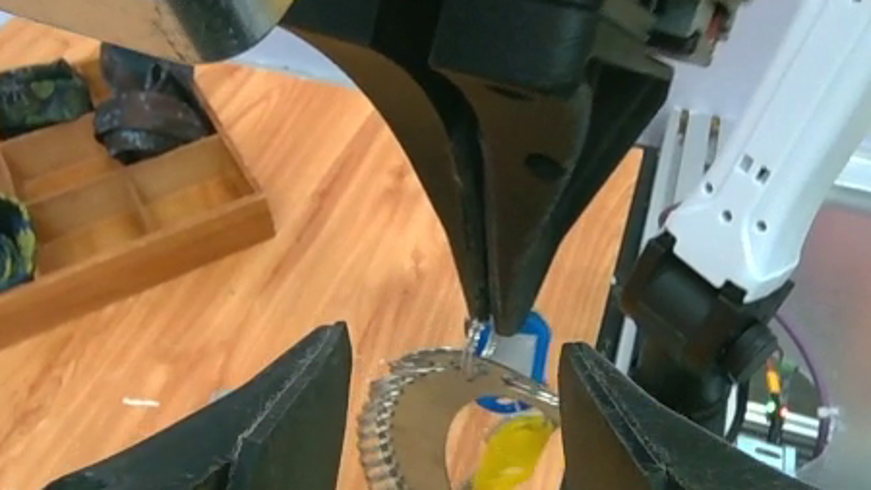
The straight-line distance between the gripper tips and the blue-tagged key is 69mm.
